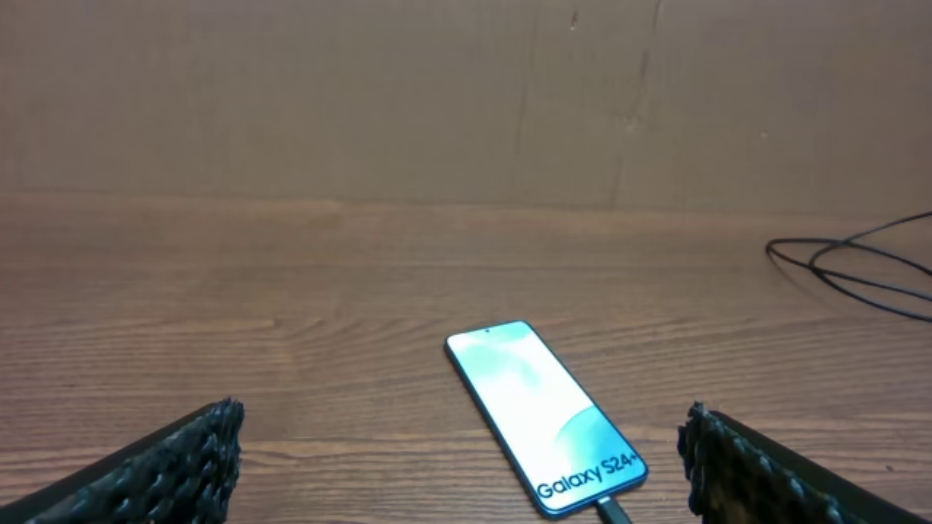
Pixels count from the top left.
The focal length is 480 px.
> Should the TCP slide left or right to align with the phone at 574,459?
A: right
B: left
A
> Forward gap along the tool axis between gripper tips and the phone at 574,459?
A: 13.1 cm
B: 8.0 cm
A
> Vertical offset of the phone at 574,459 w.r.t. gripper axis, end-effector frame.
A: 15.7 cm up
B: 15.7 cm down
B
